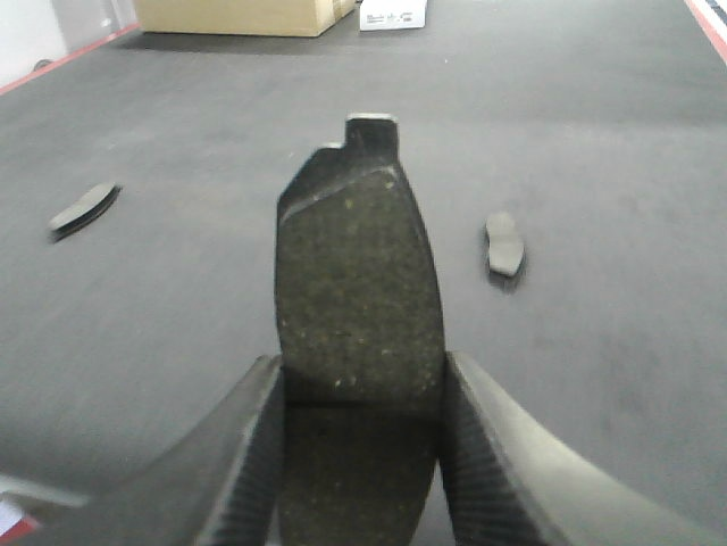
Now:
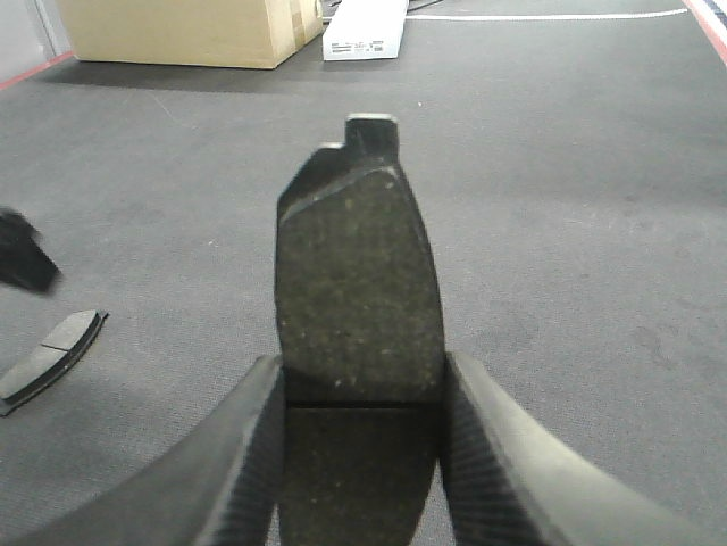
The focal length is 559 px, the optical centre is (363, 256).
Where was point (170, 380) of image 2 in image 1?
hidden
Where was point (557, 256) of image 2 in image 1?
[562, 157]
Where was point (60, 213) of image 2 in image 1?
[165, 137]
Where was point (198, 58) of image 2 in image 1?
[251, 28]
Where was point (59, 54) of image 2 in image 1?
[123, 27]
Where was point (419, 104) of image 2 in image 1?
[446, 61]
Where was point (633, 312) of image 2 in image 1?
[617, 187]
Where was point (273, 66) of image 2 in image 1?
[316, 34]
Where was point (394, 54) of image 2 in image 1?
[421, 23]
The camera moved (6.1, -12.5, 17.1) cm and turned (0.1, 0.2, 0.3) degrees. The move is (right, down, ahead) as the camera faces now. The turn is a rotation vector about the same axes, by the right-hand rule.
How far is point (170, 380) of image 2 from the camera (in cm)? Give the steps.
In image 1: hidden, so can't triangulate
Estimated depth ~ 45.1 cm
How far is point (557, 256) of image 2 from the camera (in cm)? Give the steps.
In image 1: (562, 157)
Lens distortion: small
With the camera's turn undone = (562, 157) rotated by (-0.1, -0.2, -0.3) degrees = (559, 157)
Parallax in y = 157 - 256 = -99 px
Pixels from centre = 157 - 256 = -99 px
Depth = (focal length * move down - pixels from centre * move ahead) / parallax = (559 * (-12.5) - (-99) * 17.1) / (-99) = (-6987.5 - (-1692.9)) / (-99) = -5294.6 / (-99) = 53.5 cm
